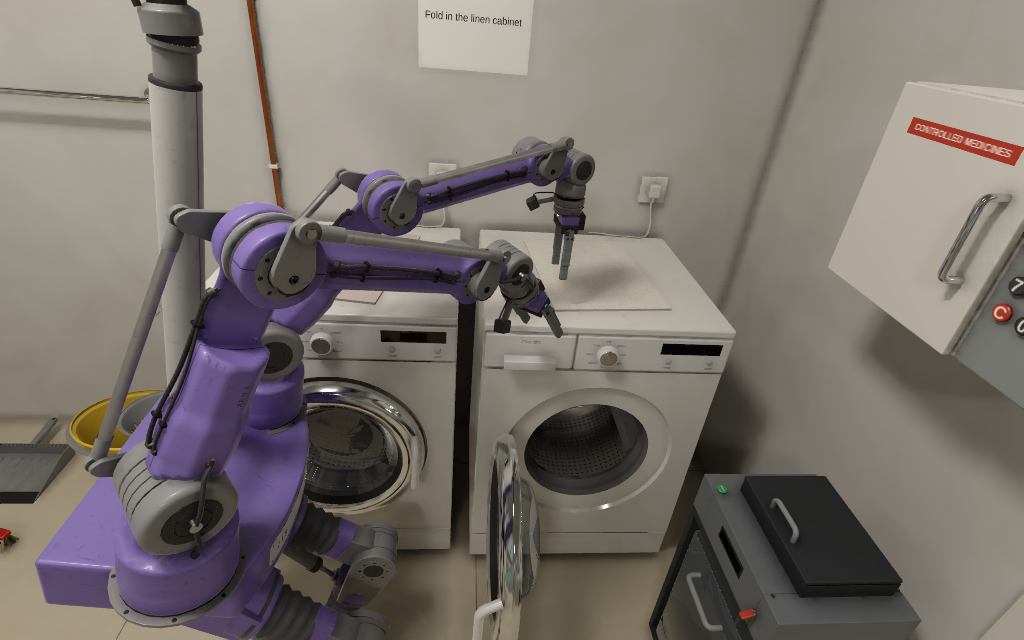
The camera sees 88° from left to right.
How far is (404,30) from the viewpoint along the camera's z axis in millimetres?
1421

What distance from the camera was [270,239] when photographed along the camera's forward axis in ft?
1.804

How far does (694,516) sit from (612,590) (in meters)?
0.503

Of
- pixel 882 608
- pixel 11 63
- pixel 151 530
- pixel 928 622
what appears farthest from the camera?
pixel 11 63

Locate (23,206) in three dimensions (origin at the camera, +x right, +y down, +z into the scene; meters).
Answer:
(-1.450, -0.337, 1.589)

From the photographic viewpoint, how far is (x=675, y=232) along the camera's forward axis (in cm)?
178.0

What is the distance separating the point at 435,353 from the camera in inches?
49.45

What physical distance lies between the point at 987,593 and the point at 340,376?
134.4 cm

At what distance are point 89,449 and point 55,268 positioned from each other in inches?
23.25

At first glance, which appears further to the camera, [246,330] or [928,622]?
[928,622]

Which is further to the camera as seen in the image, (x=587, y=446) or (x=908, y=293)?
(x=587, y=446)

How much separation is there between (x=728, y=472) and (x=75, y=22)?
2.313m

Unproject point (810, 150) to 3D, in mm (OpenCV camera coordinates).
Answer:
(822, -467, 1474)

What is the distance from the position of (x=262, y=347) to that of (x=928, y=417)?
1233mm

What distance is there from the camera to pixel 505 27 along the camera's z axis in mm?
1432

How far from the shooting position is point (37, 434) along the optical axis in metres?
1.856

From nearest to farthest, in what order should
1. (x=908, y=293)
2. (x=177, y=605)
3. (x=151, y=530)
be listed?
1. (x=151, y=530)
2. (x=177, y=605)
3. (x=908, y=293)

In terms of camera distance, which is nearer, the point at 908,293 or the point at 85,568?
the point at 85,568

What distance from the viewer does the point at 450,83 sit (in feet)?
4.909

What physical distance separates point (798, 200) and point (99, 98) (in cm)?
190.2

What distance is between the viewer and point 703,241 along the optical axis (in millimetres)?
1805

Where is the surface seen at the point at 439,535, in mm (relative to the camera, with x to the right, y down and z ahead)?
(-218, 649, 1611)

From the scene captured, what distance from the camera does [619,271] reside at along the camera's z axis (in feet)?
4.899
